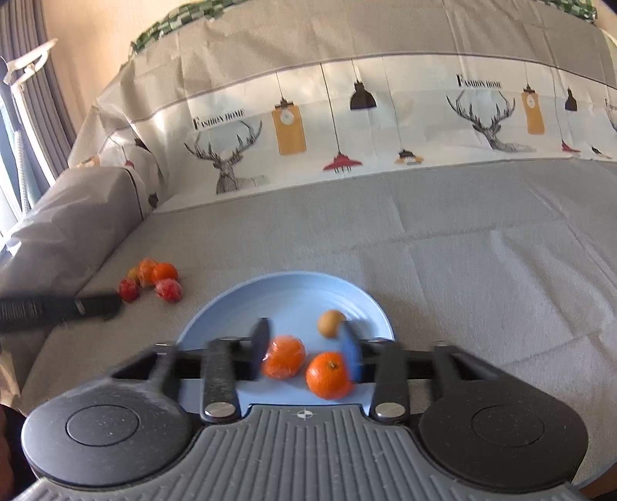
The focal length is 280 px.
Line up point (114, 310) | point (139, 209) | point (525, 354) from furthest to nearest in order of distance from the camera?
point (139, 209) → point (114, 310) → point (525, 354)

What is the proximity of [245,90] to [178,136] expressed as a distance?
0.193 meters

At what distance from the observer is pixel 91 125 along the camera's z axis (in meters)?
0.584

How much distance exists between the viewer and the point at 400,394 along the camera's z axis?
6.3 cm

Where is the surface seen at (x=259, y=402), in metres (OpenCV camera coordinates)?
(-0.037, 0.120, 0.221)

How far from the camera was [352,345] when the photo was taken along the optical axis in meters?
0.103

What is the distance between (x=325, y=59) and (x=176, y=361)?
2.078 feet

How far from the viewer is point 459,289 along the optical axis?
27.0 centimetres

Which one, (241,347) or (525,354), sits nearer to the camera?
(241,347)

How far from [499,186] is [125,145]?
0.798 meters

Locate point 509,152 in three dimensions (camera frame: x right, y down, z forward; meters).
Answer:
(0.441, -0.227, 0.476)

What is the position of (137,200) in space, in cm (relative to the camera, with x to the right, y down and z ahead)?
(-34.7, -12.2, 52.8)

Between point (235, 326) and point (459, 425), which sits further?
point (235, 326)

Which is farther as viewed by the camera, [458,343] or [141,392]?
[458,343]

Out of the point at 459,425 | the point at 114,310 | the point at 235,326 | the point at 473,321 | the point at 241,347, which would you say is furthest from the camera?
the point at 114,310

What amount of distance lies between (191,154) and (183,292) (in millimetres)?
409

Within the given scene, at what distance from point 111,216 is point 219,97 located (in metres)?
0.351

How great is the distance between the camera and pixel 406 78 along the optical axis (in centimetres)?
51.0

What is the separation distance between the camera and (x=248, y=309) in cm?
30.0

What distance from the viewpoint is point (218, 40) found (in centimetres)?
50.5

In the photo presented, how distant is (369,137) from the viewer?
0.568m

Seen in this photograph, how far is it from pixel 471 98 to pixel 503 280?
1.587 ft

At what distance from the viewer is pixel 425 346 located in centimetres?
23.1
